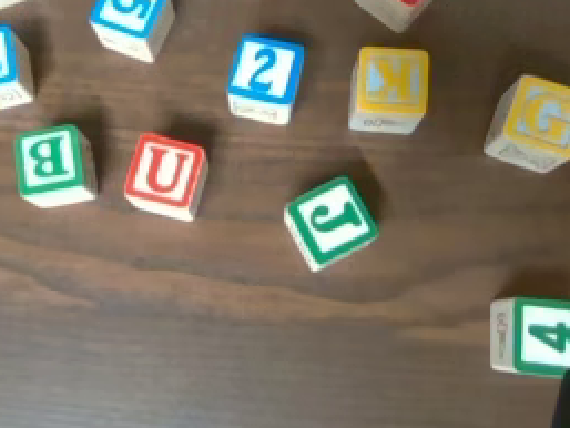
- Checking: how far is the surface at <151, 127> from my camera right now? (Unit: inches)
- 13.9in.
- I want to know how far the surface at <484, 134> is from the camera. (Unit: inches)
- 14.1in.
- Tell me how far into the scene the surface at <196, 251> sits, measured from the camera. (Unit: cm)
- 34.3cm.
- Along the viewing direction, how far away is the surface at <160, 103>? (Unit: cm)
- 35.5cm.
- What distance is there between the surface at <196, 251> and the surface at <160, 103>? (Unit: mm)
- 77mm.
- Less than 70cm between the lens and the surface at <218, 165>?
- Yep.
